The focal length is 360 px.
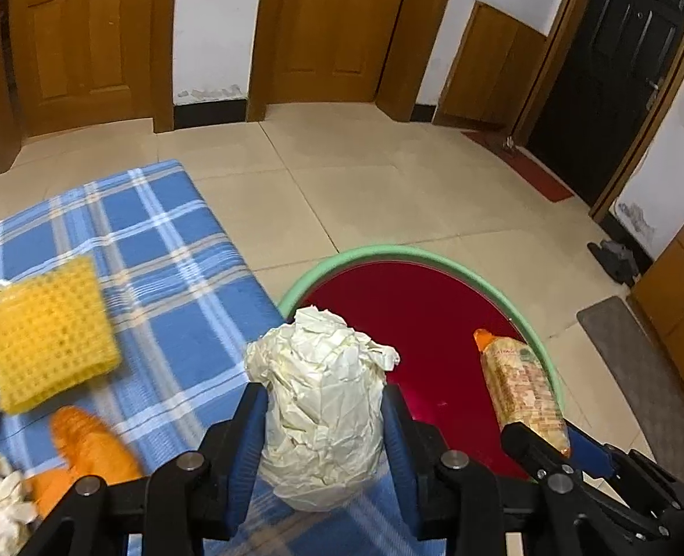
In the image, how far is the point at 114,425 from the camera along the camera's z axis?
149mm

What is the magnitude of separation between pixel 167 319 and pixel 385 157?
60.99 inches

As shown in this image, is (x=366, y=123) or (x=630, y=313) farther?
(x=366, y=123)

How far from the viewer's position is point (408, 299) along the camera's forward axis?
0.346m

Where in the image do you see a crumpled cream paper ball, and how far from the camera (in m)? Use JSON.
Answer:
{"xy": [321, 412], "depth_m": 0.100}

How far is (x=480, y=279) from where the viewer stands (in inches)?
12.38

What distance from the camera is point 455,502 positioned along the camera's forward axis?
6.2cm

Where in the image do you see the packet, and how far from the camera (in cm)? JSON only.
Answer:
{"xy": [520, 393], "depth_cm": 19.1}

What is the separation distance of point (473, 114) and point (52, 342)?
251.0 centimetres

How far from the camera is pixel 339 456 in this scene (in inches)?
3.79

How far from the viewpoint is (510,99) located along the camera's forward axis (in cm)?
209.4

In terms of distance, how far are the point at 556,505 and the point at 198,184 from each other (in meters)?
1.327

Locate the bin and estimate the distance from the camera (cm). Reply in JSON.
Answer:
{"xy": [390, 257], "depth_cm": 31.2}

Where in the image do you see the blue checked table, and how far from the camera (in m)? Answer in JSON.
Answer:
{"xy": [170, 265], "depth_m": 0.229}

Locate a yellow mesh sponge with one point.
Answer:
(46,333)

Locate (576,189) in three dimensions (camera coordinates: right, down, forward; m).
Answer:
(1.630, -0.640, 2.046)

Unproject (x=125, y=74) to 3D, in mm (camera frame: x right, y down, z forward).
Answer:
(-1016, -1006, 1282)

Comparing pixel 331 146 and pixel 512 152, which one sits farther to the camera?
pixel 512 152

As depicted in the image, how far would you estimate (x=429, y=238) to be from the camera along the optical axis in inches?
48.93

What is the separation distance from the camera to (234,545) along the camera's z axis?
4.92 inches

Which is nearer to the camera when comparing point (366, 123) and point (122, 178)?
point (122, 178)

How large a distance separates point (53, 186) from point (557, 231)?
2285 mm
